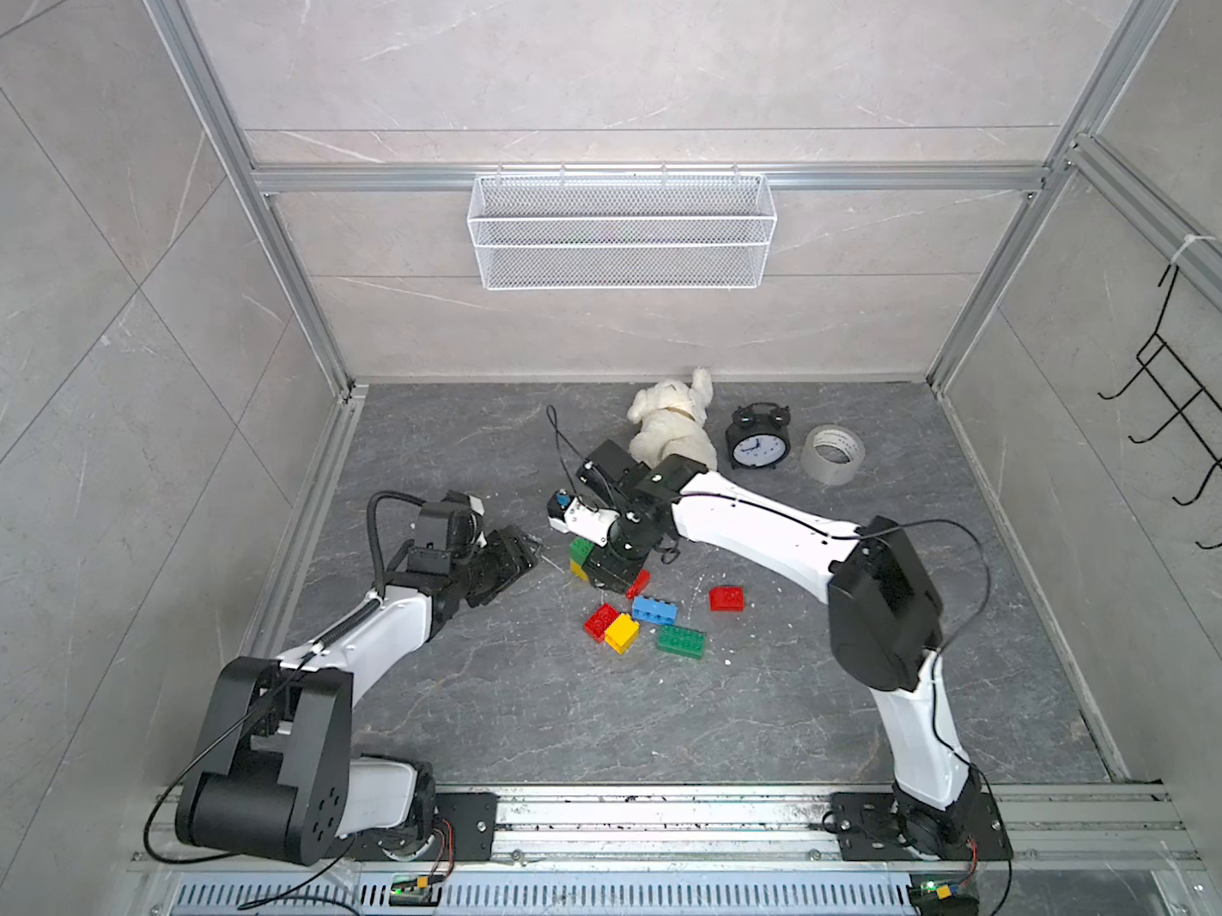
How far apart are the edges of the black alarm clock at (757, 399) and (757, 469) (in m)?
0.130
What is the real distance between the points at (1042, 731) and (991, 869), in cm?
19.7
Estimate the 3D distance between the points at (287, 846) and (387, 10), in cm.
88.5
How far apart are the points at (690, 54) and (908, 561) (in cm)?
68.2
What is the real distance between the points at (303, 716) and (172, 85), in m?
0.819
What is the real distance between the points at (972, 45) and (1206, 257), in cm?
38.2
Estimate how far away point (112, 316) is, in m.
0.709
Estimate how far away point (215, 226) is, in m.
0.871
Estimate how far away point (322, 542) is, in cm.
101.6
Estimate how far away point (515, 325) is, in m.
1.184
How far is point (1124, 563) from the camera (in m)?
0.846
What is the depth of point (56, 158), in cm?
62.9
